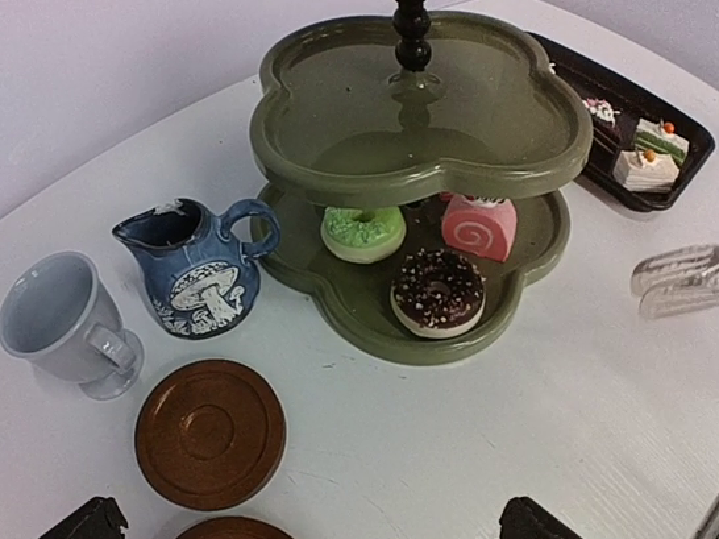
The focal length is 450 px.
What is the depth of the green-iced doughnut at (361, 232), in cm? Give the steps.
Physical span ≈ 6.7 cm
Opposite edges: (320, 235), (404, 235)
Apparent span = 404 − 320 = 84 px
Distance = focal length × physical span / apparent span = 450 × 6.7 / 84 = 35.9 cm
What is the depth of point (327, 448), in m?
0.284
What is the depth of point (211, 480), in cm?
27.3
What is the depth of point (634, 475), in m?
0.236
